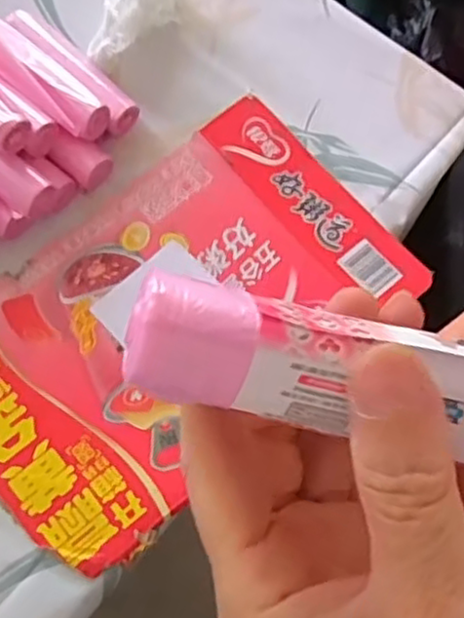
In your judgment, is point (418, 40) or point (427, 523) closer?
point (427, 523)

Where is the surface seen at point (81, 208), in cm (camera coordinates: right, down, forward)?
(-11.1, -7.4, 51.5)

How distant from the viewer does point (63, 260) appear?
48.5cm

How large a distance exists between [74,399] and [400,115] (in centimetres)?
32.0

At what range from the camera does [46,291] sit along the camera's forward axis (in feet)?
1.57

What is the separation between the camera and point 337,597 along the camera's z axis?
0.15 m

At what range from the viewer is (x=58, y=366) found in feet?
1.52

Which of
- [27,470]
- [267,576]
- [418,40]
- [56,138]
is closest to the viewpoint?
[267,576]

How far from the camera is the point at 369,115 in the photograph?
1.784 ft

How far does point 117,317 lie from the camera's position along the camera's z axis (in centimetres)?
47.7

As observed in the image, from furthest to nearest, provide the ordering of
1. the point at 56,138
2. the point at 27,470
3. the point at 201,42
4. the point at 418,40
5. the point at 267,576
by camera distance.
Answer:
1. the point at 418,40
2. the point at 201,42
3. the point at 56,138
4. the point at 27,470
5. the point at 267,576

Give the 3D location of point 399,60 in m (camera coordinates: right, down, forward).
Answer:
(0.126, -0.188, 0.559)

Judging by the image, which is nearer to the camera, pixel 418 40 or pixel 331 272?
pixel 331 272

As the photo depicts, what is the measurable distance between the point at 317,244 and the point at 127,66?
0.651 ft

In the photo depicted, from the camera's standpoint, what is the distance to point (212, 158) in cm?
52.0

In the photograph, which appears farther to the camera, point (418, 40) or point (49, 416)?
point (418, 40)

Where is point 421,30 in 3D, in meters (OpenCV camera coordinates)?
(0.155, -0.227, 0.606)

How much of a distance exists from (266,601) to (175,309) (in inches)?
2.72

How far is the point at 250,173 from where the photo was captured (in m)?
0.52

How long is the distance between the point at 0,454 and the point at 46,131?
0.716 feet

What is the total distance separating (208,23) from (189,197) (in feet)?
0.49

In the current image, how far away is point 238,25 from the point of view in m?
0.56

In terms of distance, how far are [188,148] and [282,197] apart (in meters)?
0.08
